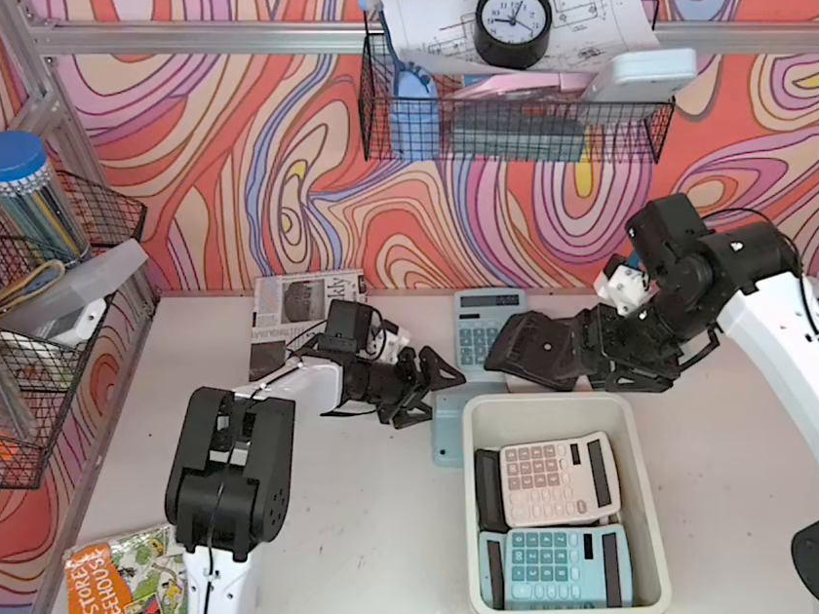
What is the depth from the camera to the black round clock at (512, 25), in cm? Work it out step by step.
Opposite edges: (474, 25), (551, 25)
Actual span ≈ 8.6 cm
Apparent span = 551 − 474 = 77 px
Focal length ≈ 710 px
Depth = focal length × actual span ÷ apparent span = 710 × 8.6 ÷ 77 = 79.3 cm
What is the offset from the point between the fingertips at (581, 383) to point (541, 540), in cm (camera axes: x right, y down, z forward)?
-3.8, 19.4, 5.9
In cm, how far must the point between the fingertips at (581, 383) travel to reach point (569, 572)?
22.6
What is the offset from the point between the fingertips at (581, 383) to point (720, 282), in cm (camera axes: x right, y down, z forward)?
7.0, -9.0, -23.6
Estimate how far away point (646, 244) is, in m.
0.68
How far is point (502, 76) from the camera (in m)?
0.79
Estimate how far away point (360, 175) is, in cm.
109.6
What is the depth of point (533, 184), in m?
1.11
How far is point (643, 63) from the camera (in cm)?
71.9
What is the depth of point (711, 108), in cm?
101.4
